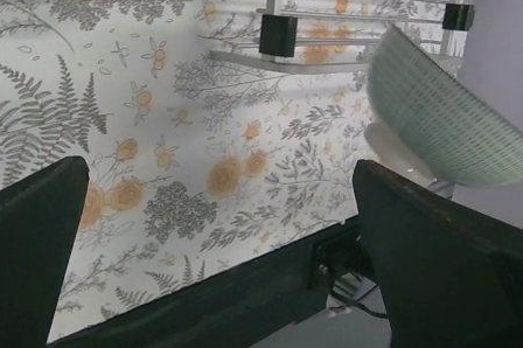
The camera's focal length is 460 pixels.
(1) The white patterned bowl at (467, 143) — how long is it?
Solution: 0.090 m.
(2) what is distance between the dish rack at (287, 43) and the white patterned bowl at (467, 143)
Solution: 0.150 m.
